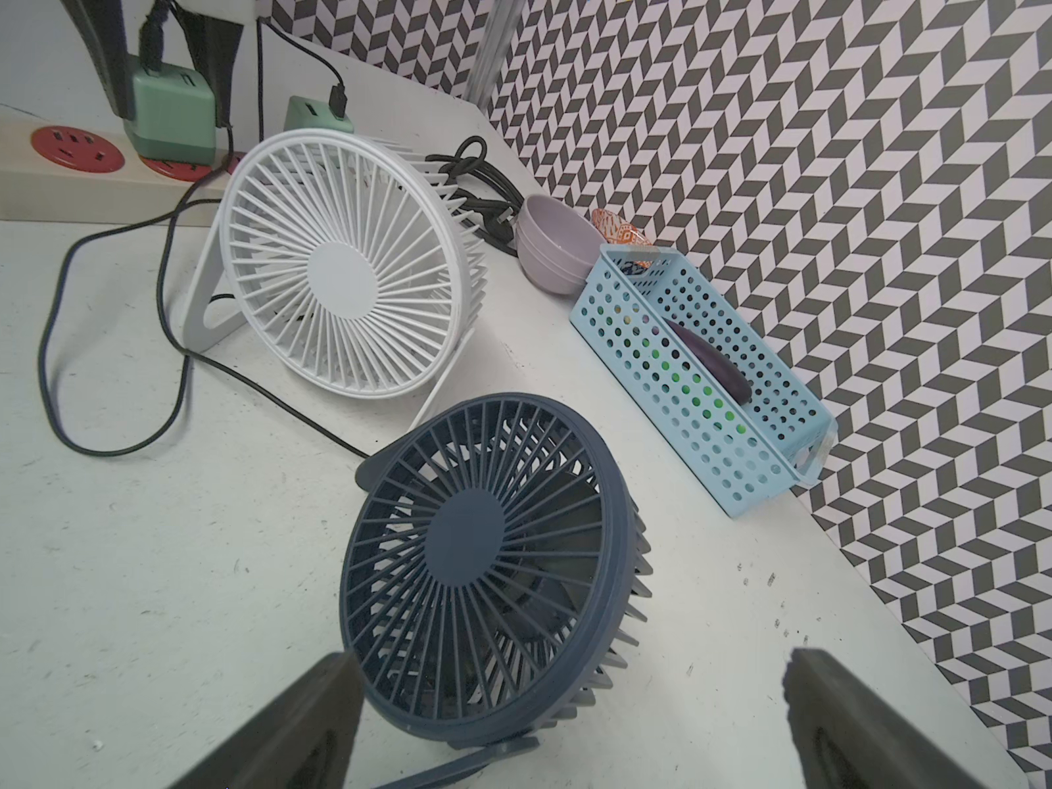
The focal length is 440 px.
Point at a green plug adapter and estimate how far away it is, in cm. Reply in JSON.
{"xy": [172, 112], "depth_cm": 27.4}
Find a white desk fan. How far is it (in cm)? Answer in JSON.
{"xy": [342, 266], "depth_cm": 23.0}
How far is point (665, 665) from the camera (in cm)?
30.3
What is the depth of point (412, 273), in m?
0.23
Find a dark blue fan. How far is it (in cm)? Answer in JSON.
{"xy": [486, 567], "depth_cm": 16.5}
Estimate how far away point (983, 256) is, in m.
0.41
